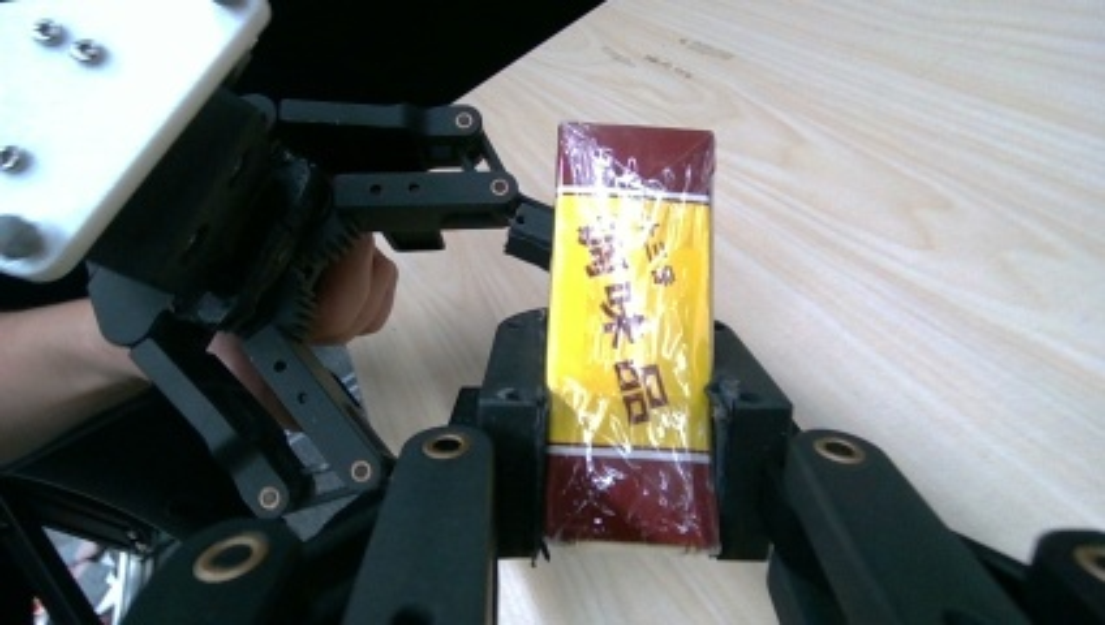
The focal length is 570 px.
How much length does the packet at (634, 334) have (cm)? about 6.3 centimeters
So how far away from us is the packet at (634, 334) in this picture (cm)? about 8.4 centimeters
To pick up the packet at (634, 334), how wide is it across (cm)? about 2.4 centimeters
